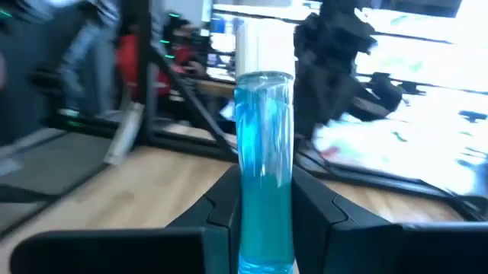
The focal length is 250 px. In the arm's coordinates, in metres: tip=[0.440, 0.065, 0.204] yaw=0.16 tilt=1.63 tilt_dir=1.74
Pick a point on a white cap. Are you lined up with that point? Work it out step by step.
White cap: at (265, 49)
Going straight down, the gripper lands at: (266, 177)
Gap right in the image ≈ -0.009 m
Gap up in the image ≈ -0.007 m, ignoring height (the point only appears above the landing spot because of the viewpoint)
Image right, in the arm's axes = (cos(yaw), sin(yaw)) = (cos(0.16), sin(0.16)) = (0.987, 0.159)
Image up, in the arm's axes = (-sin(yaw), cos(yaw)) = (-0.159, 0.987)
Move = gap right · image right + gap up · image up = -0.009 · (0.987, 0.159) + (-0.007) · (-0.159, 0.987) = (-0.008, -0.008) m
New position = tip + move = (0.440, 0.065) + (-0.008, -0.008) = (0.432, 0.057) m
Distance to move = √((-0.008)² + (-0.008)²) = 0.011 m
Lined up (within 0.02 m)? 0.011 < 0.02, so yes
